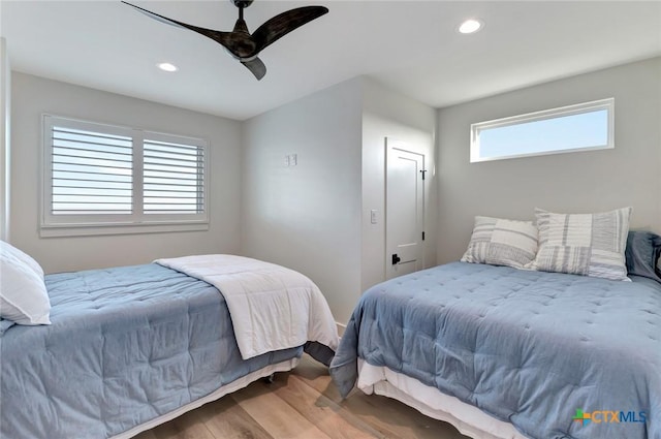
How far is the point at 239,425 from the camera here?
5.85 feet

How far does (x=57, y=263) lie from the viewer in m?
3.00

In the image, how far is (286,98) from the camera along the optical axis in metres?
3.42

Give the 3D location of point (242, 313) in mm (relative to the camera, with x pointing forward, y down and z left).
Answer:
(1889, 576, 542)

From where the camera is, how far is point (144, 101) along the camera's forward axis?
3.48 meters

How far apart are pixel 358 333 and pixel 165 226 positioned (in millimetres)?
2805

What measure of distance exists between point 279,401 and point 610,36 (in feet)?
11.1

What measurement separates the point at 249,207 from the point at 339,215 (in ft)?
5.69

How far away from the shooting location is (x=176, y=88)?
314 centimetres

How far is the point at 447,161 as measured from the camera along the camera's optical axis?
145 inches

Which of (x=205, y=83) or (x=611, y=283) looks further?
(x=205, y=83)

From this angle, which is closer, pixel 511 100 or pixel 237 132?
pixel 511 100

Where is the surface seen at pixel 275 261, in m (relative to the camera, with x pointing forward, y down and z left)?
(3.80, 0.52, 0.68)

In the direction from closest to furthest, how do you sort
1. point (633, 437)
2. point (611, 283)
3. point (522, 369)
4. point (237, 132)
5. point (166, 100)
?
point (633, 437)
point (522, 369)
point (611, 283)
point (166, 100)
point (237, 132)

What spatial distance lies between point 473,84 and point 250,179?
9.42ft

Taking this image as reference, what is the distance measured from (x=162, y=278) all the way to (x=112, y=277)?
401mm

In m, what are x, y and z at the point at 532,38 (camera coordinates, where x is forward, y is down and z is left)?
(2.20, -1.29, -1.44)

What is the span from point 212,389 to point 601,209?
10.9 ft

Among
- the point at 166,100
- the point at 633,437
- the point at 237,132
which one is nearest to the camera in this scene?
the point at 633,437

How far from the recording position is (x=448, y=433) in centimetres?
171

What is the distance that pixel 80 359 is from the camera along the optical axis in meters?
1.38

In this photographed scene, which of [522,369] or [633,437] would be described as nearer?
[633,437]

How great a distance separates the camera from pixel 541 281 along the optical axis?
2113mm
